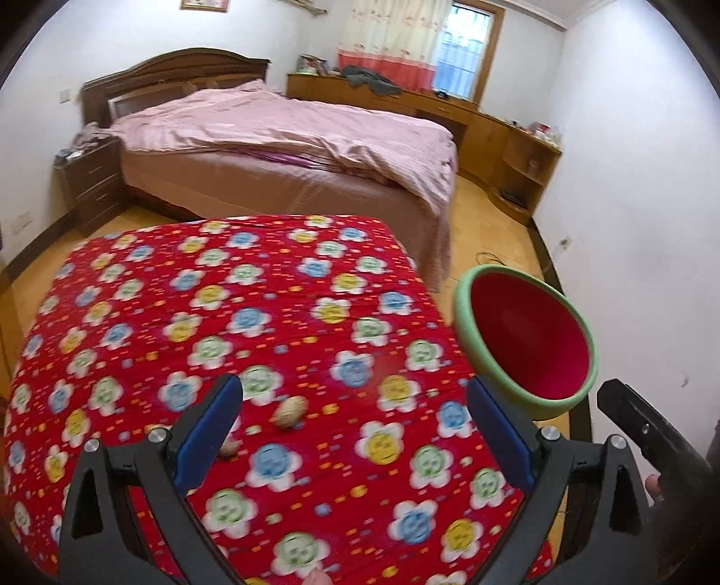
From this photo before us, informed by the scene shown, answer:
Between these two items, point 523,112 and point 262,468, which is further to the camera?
point 523,112

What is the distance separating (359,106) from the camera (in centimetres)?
267.3

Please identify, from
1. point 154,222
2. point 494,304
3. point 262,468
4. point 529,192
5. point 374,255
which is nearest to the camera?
point 262,468

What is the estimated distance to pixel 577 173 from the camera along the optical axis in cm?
134.9

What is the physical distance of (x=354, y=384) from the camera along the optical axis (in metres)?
0.240

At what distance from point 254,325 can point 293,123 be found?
1.360 metres

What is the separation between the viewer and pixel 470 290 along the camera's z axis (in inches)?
13.20

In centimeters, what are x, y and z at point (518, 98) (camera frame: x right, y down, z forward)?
(187.2, -230.4, 216.7)

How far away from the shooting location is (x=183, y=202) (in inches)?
44.33

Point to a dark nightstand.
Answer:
[90,185]

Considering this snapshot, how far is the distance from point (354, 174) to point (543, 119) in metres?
2.819

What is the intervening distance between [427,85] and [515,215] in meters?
1.882

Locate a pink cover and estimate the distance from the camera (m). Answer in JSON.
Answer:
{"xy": [288, 135], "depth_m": 0.925}

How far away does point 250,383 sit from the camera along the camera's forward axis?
0.220 meters

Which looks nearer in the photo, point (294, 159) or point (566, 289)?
point (294, 159)

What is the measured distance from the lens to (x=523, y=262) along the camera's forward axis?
1.669 meters

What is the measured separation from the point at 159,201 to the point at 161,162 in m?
0.273

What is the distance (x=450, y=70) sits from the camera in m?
2.424

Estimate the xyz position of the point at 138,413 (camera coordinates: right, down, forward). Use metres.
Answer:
(-0.191, 0.102, 0.169)
